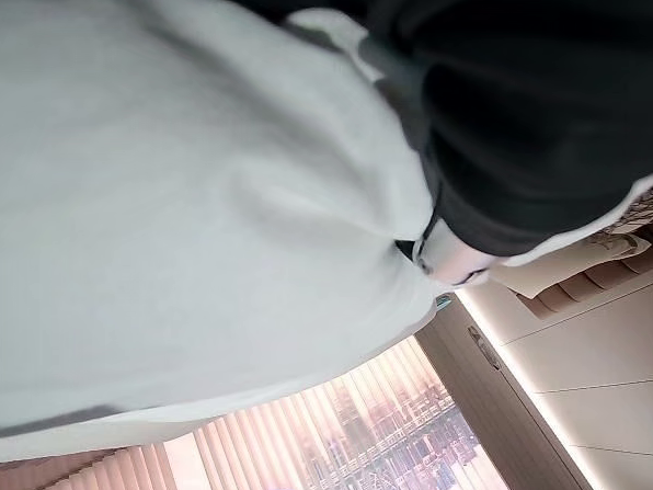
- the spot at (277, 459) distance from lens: 7 ft.
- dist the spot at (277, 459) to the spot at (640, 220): 7 ft.
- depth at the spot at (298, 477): 7 ft.
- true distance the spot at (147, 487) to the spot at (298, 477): 3 ft.
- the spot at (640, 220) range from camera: 3 ft.
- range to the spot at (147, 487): 7 ft.
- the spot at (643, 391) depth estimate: 4 ft.
